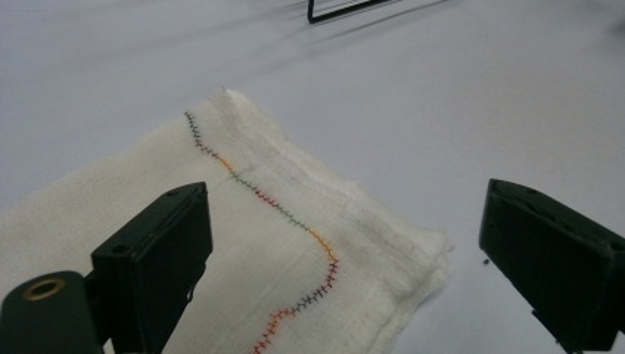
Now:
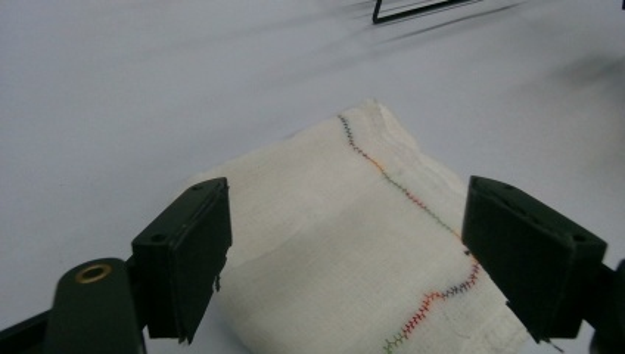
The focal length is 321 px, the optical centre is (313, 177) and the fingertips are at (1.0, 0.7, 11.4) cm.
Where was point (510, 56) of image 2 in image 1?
[454, 46]
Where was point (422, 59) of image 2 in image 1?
[362, 56]
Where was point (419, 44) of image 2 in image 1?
[359, 41]
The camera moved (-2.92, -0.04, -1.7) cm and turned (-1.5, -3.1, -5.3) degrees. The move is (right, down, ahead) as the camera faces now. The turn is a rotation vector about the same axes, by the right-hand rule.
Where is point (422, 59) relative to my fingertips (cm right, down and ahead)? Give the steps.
In image 1: (362, 56)
Lens distortion: small
Corrected for the turn = (362, 56) rotated by (1.5, 3.1, 5.3) degrees = (392, 51)
Disparity in x = 392 - 422 = -30 px
Pixels from centre = 392 - 313 = 79 px
Depth = (focal length * move right - pixels from centre * move ahead) / disparity = (321 * (-2.92) - 79 * (-1.7)) / (-30) = (-937.32 - (-134.3)) / (-30) = -803.02 / (-30) = 26.8 cm
Right of the camera = (x - centre x) * depth / focal length = (422 - 313) * 26.8 / 321 = 9.1 cm
Down from the camera = (y - centre y) * depth / focal length = (59 - 177) * 26.8 / 321 = -9.9 cm
From the fingertips = (right, down, depth) - fingertips = (9.1, -9.9, 26.8) - (1.0, 0.7, 11.4) = (8.1, -10.6, 15.4) cm
If I closed now, would that point be between the fingertips? no
